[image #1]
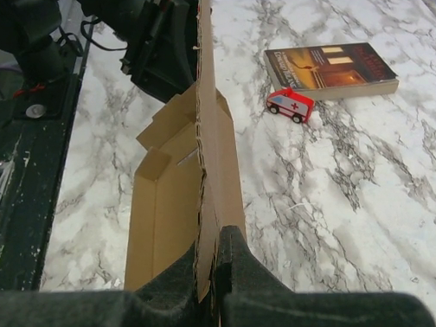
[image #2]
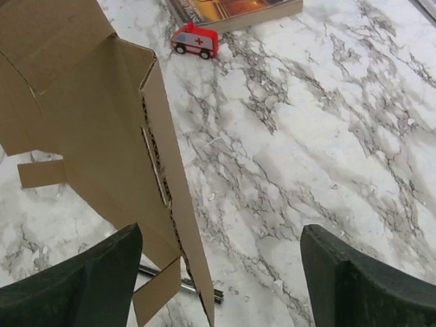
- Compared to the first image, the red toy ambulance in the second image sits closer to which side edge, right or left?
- left
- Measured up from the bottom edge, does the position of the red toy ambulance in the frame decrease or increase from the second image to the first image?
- decrease
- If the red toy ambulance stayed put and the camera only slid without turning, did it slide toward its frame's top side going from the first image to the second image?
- no
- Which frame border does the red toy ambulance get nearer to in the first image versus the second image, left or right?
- right
